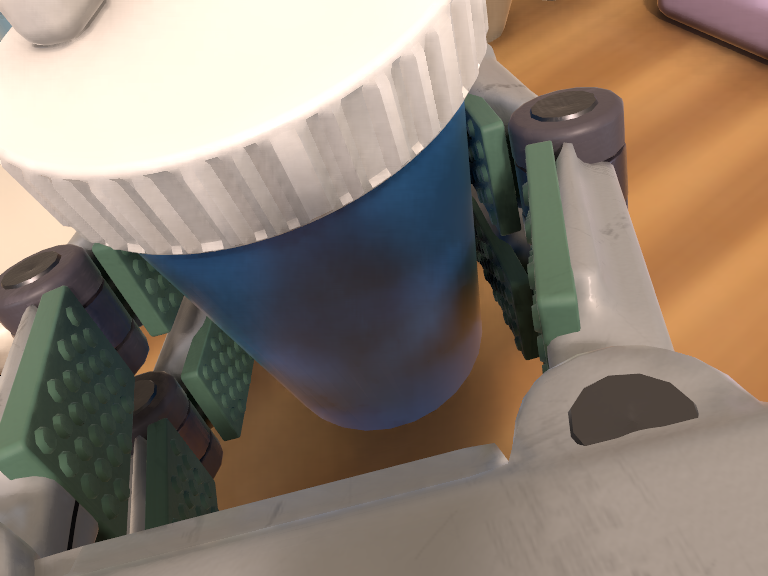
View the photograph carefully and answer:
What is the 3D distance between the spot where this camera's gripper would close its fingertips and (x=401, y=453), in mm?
72

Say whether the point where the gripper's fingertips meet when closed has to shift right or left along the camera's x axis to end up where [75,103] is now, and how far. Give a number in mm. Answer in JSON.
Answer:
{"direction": "left", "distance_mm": 26}

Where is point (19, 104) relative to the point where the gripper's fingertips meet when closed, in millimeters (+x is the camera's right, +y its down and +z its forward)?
(-35, -10, -57)

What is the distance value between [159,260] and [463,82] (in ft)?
0.157

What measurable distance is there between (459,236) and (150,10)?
5.7cm

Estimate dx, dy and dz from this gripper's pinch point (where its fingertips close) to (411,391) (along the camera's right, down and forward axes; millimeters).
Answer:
(16, 34, -7)

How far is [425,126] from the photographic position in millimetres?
68

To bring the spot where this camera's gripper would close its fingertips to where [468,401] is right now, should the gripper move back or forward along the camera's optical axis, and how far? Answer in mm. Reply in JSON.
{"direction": "forward", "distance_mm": 45}

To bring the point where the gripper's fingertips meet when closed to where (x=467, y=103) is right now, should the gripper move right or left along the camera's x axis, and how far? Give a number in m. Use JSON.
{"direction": "right", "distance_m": 0.024}

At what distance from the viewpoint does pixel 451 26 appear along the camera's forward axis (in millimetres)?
64

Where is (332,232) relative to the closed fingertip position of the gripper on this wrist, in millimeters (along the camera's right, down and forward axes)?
(4, 6, -53)

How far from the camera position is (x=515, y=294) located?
10.5 centimetres

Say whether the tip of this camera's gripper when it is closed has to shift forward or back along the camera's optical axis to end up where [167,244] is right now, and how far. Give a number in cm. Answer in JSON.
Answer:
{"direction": "back", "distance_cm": 5.9}

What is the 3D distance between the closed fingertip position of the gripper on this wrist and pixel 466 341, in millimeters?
37

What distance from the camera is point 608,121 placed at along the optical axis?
0.077 metres

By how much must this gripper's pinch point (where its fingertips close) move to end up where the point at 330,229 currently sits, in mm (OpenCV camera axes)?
(3, 5, -54)

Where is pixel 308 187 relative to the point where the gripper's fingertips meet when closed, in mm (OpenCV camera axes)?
(2, 2, -66)

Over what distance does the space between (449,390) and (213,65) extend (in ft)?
0.291

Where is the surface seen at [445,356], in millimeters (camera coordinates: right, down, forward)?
(13, 14, 119)

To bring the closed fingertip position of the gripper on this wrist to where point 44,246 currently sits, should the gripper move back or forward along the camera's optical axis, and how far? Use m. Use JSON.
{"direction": "forward", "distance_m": 0.068}
